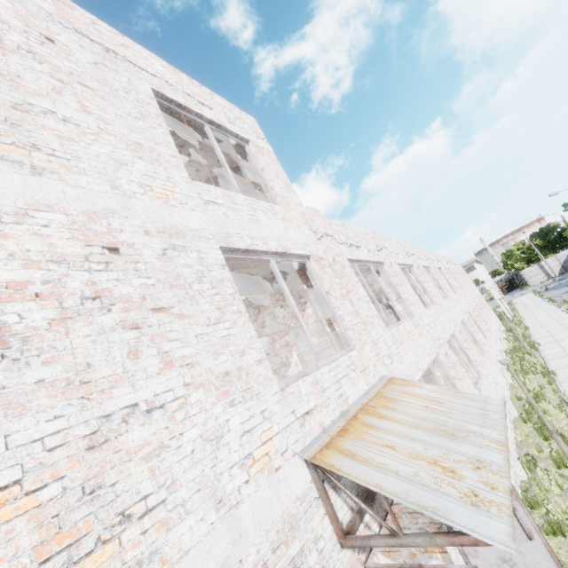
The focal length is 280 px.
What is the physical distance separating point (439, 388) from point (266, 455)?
144 inches

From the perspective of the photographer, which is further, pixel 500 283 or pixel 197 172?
pixel 500 283

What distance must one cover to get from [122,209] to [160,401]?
2.22m

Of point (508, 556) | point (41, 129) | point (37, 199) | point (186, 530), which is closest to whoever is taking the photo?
point (186, 530)

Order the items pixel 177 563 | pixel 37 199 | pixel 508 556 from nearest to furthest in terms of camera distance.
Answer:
pixel 177 563 < pixel 37 199 < pixel 508 556

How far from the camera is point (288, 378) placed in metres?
3.96

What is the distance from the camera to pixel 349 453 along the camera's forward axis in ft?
10.7

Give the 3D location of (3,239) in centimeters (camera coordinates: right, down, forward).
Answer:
(-228, -37, 231)

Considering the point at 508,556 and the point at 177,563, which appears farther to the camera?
the point at 508,556

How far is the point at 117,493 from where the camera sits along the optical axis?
6.56ft

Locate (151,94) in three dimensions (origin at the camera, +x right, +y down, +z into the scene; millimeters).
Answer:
(-2361, -3372, 5055)

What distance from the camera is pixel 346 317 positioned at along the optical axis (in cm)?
592

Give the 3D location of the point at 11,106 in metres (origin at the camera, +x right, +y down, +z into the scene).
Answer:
(-2.86, -1.86, 2.98)

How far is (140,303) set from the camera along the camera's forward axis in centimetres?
286

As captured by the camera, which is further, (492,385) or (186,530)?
(492,385)

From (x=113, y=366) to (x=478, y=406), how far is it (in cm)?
502

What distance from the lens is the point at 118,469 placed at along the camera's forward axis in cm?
207

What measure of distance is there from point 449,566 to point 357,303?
4.35 meters

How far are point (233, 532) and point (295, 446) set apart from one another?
107 centimetres

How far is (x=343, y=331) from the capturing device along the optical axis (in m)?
5.76

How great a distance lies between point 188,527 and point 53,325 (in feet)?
6.21

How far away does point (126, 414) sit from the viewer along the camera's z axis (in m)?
2.28

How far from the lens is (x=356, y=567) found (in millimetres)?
3029
